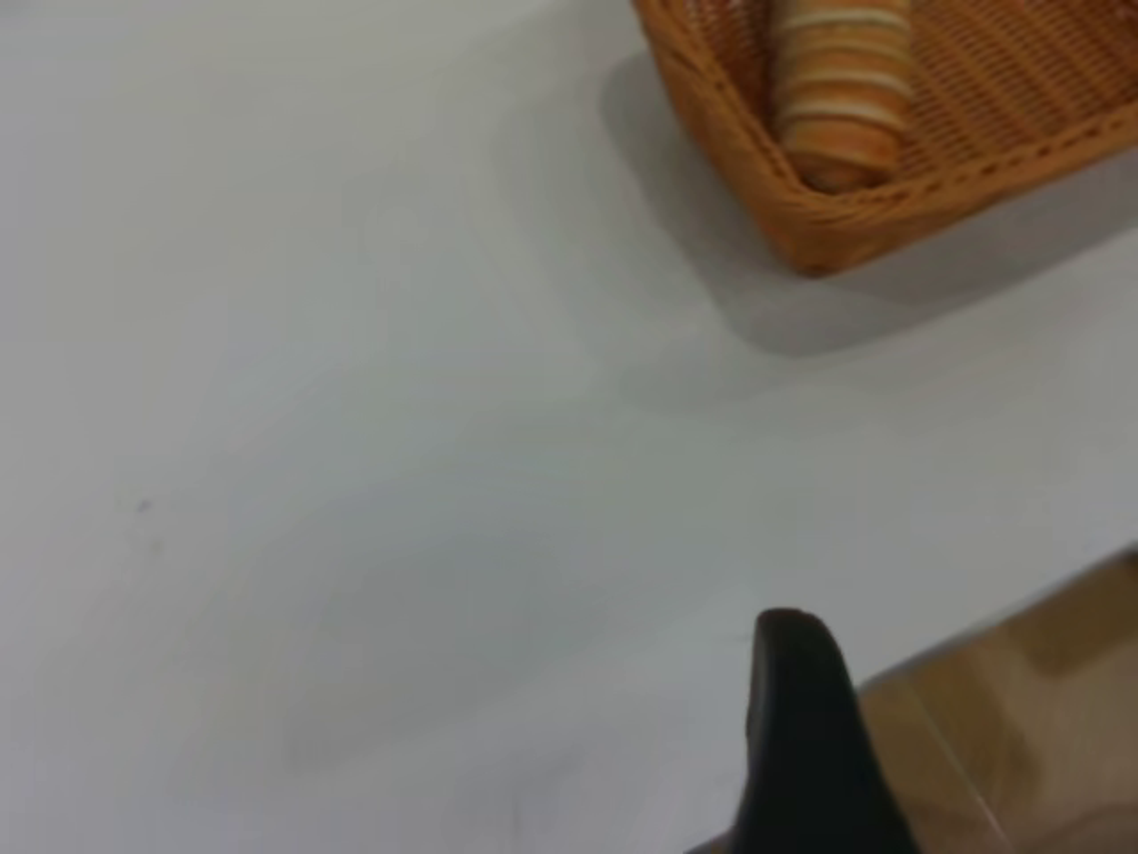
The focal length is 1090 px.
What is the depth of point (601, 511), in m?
0.459
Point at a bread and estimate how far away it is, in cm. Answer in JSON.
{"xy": [836, 91], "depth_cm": 48.5}
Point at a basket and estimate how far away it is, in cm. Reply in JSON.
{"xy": [925, 187], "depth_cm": 41.6}
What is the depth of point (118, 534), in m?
0.465
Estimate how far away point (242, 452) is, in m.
0.480
